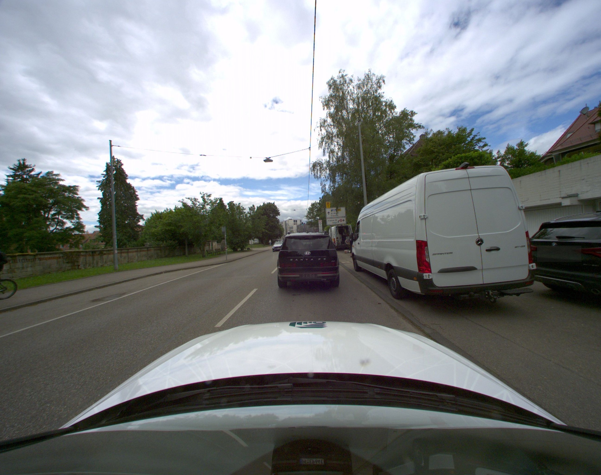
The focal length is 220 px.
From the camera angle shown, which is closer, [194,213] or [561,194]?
[561,194]

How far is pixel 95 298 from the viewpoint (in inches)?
297

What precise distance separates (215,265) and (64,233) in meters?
45.0

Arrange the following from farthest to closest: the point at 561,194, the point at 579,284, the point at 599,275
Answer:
the point at 561,194
the point at 579,284
the point at 599,275

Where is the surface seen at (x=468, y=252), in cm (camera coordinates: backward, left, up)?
(-389, -282, -29)

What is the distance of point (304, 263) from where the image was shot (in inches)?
245

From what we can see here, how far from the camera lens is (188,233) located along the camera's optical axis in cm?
2262

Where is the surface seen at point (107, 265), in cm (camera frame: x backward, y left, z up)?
(-1740, 1526, -227)

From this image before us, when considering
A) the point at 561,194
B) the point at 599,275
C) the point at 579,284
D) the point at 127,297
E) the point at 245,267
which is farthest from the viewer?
the point at 245,267

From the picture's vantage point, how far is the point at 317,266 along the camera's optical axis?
6.25 metres

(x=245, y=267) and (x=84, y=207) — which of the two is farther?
(x=84, y=207)

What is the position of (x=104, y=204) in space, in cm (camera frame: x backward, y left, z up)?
(-4409, 3918, 609)

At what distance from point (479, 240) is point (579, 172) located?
24.9 feet

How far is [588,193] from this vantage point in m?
7.34

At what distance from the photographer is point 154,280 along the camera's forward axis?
424 inches

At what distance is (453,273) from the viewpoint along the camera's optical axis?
12.7 feet

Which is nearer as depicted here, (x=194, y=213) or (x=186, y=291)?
(x=186, y=291)

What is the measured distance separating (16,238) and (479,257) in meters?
53.0

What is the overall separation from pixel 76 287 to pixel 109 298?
3.54m

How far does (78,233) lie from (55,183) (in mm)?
10654

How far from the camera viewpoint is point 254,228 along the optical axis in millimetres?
35547

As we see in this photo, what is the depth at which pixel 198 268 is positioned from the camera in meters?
15.1

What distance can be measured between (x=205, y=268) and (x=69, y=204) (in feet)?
134
